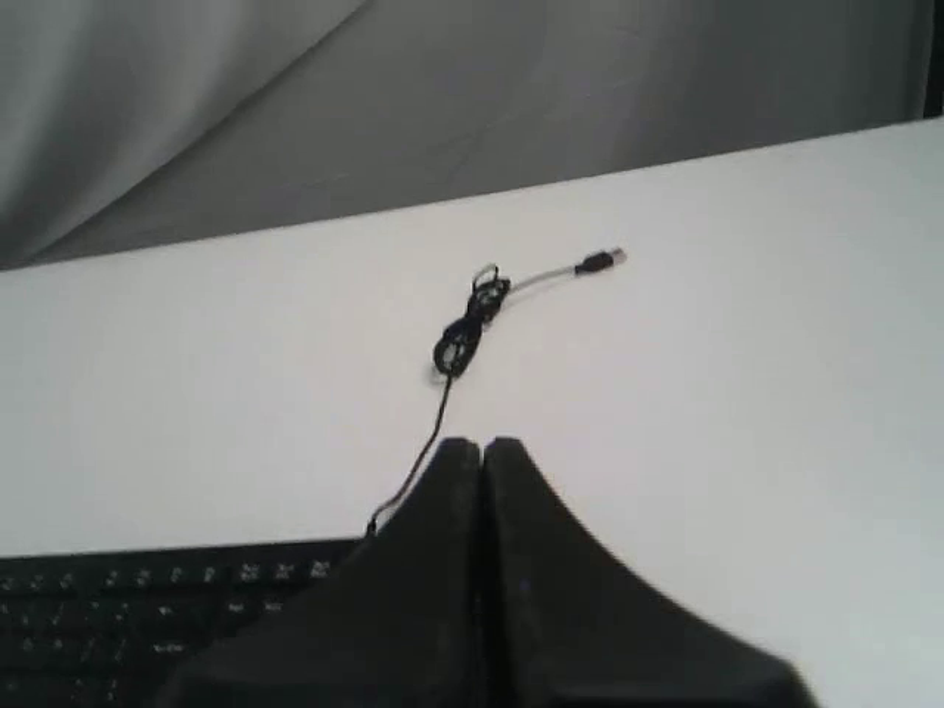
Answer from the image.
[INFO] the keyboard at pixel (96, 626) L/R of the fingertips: left
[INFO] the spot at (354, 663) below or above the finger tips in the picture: below
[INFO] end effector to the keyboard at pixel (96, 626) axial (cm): 19.1
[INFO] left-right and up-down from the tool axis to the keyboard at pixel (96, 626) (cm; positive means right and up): -18.6, -19.4
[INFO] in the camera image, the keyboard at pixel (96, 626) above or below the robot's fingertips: below
